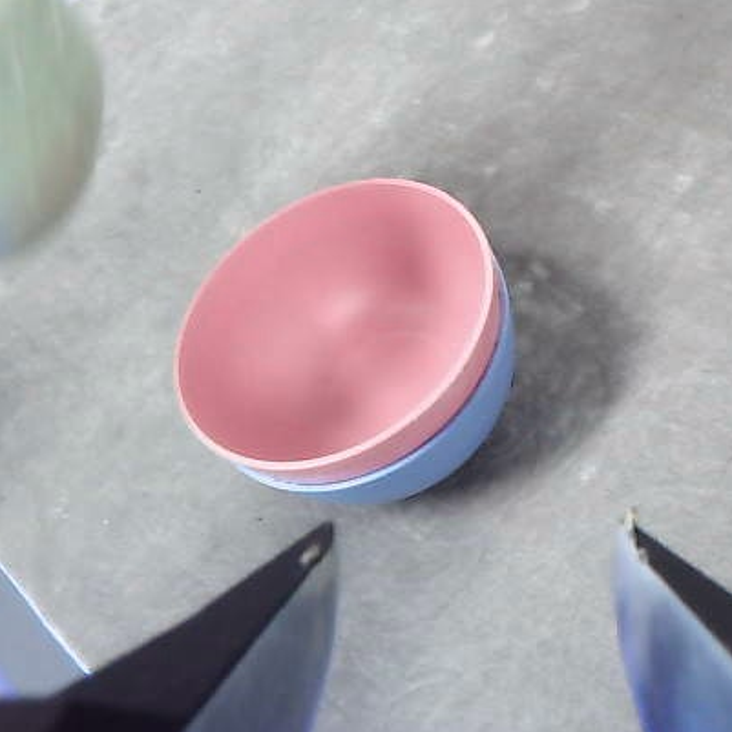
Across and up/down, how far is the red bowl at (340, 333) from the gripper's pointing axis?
Move 7.0 cm left and 5.6 cm down.
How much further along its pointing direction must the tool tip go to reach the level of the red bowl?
Approximately 28.8 cm.
